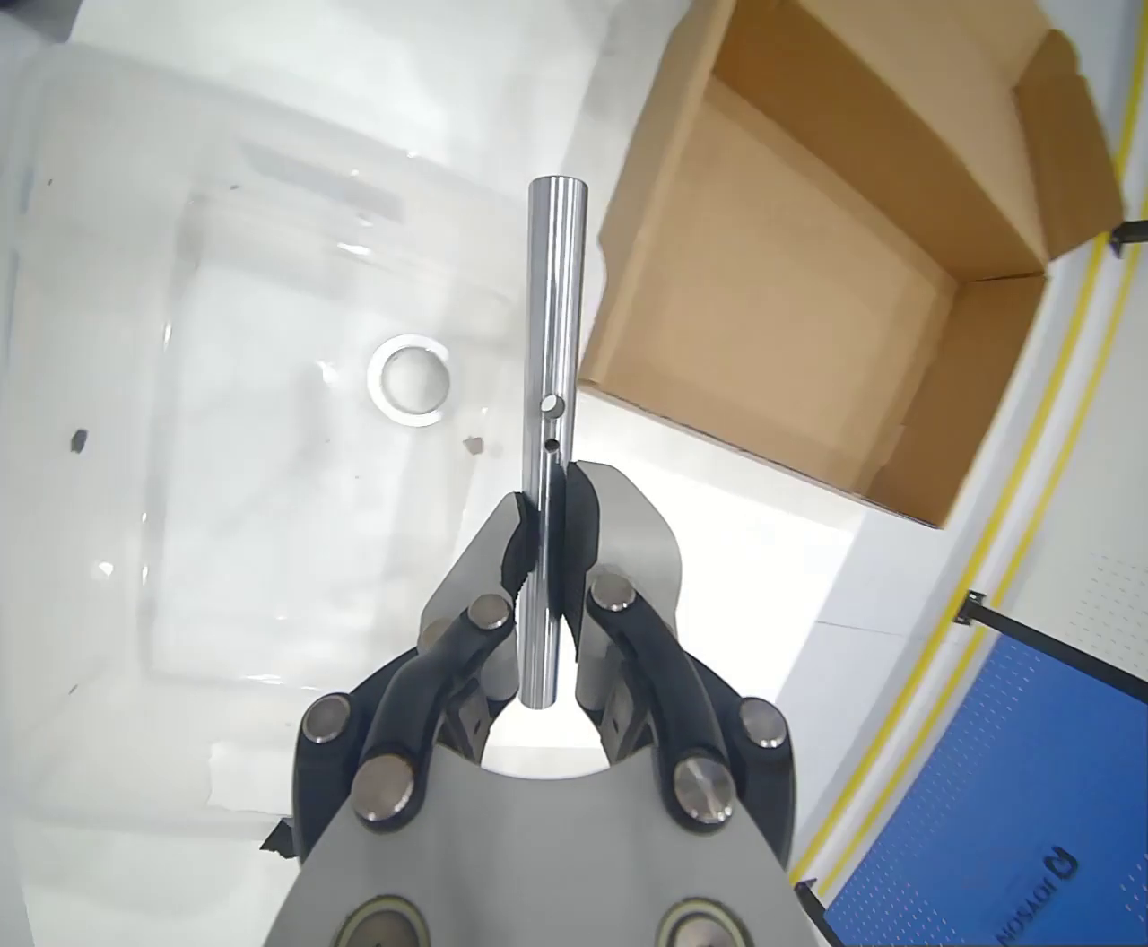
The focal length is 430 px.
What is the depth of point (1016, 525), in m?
1.429
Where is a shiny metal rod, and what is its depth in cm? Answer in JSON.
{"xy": [555, 296], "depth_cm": 10.4}
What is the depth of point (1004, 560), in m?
1.474
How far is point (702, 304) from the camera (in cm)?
28.6
